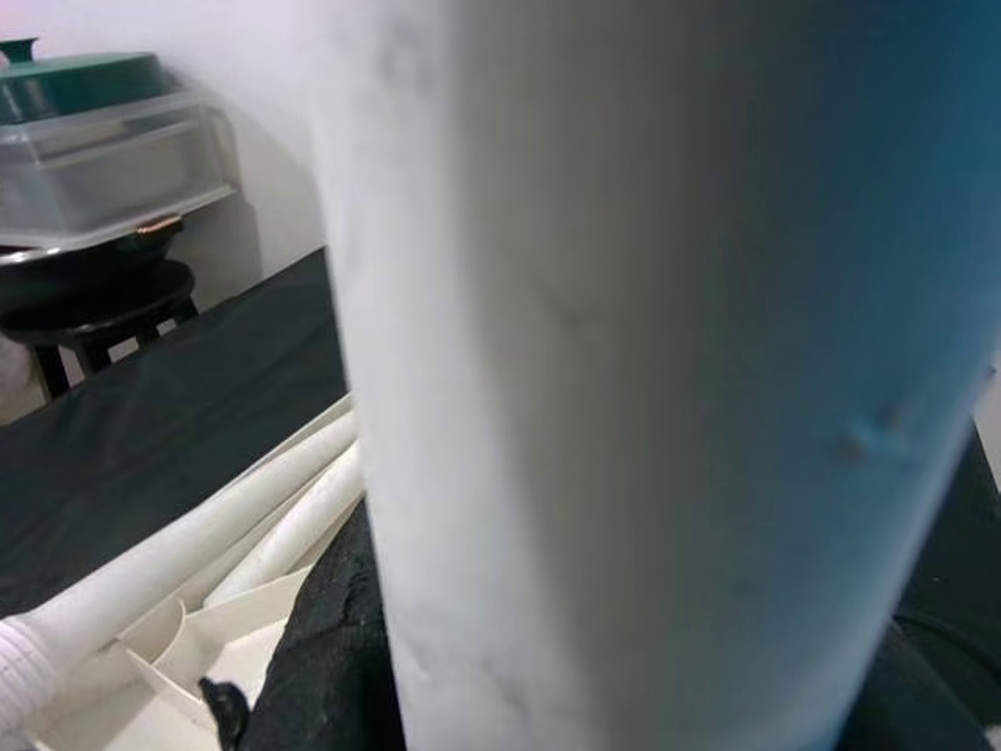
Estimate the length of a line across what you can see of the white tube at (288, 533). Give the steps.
True size ~ 2.4 cm
Edge pixels: (279, 523), (305, 550)
Size in the image = sqrt((305 - 279)**2 + (550 - 523)**2) = 37 px
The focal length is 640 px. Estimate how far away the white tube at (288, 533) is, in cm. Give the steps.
Depth = focal length * true size / size in the image = 640 * 2.4 / 37 = 41.5 cm
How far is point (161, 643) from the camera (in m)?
0.355
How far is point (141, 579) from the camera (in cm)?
35.3
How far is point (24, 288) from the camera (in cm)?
82.6
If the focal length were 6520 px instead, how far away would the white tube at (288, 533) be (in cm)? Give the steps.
Depth = focal length * true size / size in the image = 6520 * 2.4 / 37 = 422.9 cm
